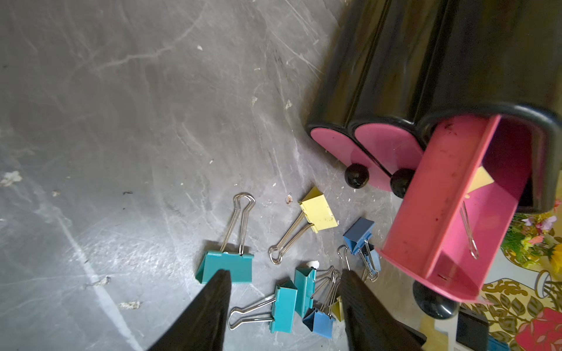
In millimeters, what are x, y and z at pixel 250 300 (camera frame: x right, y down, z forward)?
(-36, 138, 222)

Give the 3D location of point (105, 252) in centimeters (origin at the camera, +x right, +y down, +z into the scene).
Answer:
(-13.0, 5.7, 14.4)

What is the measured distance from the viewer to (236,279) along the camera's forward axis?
0.193 meters

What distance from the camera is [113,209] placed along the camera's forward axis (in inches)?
5.68

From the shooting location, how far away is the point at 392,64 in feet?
0.525

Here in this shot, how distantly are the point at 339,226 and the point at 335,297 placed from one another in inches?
4.41

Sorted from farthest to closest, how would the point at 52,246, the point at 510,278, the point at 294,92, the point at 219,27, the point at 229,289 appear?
the point at 510,278 → the point at 294,92 → the point at 219,27 → the point at 52,246 → the point at 229,289

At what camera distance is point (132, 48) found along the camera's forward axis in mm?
141

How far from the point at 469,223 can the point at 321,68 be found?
0.770 ft

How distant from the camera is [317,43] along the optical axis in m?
0.240

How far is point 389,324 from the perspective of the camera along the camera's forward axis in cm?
6.3

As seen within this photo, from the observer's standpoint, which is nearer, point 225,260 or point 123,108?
point 123,108

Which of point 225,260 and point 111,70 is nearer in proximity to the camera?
point 111,70

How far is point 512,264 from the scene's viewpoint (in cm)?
54.3

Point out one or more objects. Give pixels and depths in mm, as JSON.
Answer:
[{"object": "teal clip", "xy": [237, 268], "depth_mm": 195}]

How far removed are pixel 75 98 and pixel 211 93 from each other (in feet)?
0.291

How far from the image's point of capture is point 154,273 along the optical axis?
16.4 cm

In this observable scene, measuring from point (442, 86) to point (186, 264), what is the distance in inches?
9.25
